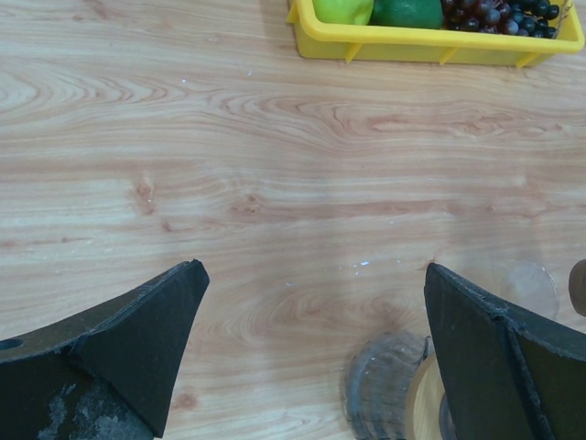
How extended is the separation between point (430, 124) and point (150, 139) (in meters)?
0.301

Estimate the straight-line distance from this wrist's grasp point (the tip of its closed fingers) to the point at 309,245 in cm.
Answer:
22.5

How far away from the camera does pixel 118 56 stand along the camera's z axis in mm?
362

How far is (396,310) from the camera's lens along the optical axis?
38.4 centimetres

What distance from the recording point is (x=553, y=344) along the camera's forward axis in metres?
0.073

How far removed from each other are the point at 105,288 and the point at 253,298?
11.8 centimetres

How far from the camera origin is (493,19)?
44.7cm

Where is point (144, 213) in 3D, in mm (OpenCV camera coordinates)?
(-125, -6, 339)

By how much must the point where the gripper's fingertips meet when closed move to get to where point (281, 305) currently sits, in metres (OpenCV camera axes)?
(-0.016, 0.058, 0.205)

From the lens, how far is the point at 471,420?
10.3cm

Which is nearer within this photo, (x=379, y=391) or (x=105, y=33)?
(x=379, y=391)

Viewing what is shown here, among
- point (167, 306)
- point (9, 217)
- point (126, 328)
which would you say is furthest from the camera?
point (9, 217)

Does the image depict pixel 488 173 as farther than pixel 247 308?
Yes

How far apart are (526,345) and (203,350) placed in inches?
11.41

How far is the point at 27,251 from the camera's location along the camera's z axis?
1.014 ft

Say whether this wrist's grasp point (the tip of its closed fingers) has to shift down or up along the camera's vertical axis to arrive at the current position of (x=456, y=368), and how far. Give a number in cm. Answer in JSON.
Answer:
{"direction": "down", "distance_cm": 2.5}

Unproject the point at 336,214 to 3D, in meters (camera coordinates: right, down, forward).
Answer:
(0.043, -0.005, 0.389)

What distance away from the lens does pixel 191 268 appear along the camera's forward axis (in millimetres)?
142

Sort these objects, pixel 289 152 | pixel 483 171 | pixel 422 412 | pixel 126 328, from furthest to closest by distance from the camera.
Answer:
pixel 483 171, pixel 289 152, pixel 422 412, pixel 126 328

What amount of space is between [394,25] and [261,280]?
291mm

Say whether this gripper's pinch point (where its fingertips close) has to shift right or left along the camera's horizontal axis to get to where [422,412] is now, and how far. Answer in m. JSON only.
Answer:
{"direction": "right", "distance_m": 0.079}

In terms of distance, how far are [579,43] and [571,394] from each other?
557 mm

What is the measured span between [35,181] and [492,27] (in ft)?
1.642

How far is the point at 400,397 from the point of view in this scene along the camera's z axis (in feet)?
0.946

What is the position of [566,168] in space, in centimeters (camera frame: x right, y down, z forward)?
(35.8, -6.8, 49.7)

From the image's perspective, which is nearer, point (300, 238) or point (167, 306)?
point (167, 306)

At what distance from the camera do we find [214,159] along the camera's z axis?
1.203 ft
